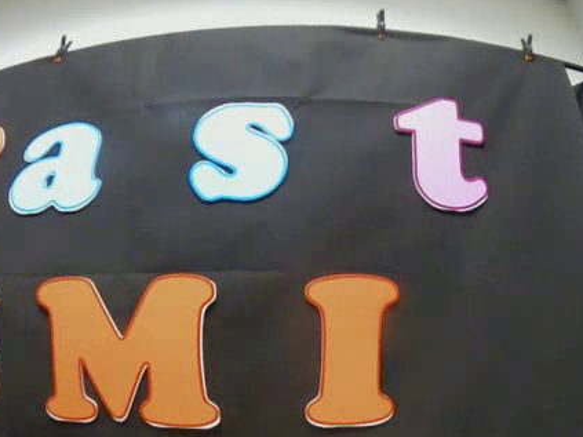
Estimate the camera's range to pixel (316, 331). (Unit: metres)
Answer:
0.763 metres.
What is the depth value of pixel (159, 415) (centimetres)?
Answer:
71.2 centimetres.
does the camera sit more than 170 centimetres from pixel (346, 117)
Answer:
Nope.
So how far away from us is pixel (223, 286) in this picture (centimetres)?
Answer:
77.9 centimetres.
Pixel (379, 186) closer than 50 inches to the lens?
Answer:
Yep.
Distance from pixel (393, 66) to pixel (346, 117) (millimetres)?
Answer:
201 millimetres.
